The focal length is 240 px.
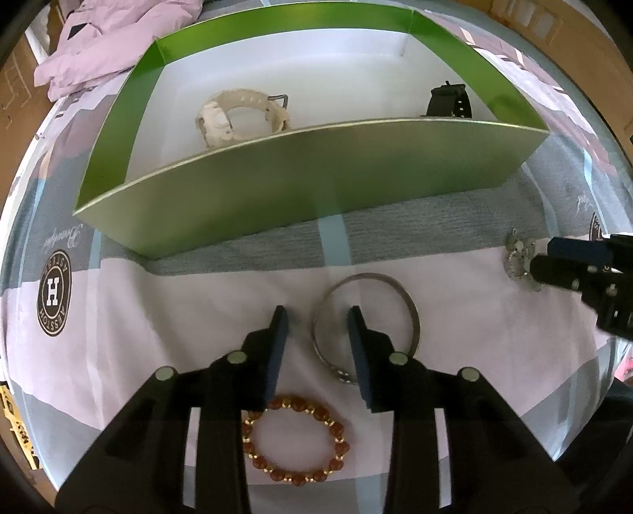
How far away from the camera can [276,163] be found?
0.08 metres

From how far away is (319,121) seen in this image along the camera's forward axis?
16.7cm

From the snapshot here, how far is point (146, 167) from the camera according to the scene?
5.50 inches

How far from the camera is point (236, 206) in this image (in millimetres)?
105

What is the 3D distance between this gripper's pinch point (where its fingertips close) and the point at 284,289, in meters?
0.02

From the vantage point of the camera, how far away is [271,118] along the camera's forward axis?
0.16m

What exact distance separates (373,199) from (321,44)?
198mm

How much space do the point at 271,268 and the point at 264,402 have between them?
0.257 feet

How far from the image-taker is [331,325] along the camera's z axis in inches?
4.85

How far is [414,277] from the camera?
0.430 feet

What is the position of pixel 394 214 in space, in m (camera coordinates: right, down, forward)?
(0.048, -0.023, 0.143)

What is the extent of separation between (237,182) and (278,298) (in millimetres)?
65

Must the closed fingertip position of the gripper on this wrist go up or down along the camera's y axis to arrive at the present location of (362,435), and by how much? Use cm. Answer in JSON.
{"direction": "down", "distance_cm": 6.5}

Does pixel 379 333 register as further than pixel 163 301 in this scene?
No

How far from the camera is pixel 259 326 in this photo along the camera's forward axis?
12.2 cm

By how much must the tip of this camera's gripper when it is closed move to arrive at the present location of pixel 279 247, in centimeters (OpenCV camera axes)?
(-2.0, -3.7, 0.6)

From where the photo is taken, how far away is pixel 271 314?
0.12 meters

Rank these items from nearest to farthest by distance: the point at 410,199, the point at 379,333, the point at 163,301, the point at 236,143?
the point at 236,143
the point at 379,333
the point at 163,301
the point at 410,199

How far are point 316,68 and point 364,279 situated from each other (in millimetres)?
211

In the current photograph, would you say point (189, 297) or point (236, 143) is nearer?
point (236, 143)

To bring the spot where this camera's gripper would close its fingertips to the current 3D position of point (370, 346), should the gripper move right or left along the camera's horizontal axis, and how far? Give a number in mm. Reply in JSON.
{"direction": "right", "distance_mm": 21}

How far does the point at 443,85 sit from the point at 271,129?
13.5cm

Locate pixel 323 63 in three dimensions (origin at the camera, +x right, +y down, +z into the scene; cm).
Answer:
(0.7, -19.6, 19.8)

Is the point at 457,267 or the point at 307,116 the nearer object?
the point at 457,267

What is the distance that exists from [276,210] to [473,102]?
0.19 m

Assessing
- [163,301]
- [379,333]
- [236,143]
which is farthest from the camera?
[163,301]

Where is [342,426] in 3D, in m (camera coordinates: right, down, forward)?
(0.014, 0.092, 0.104)
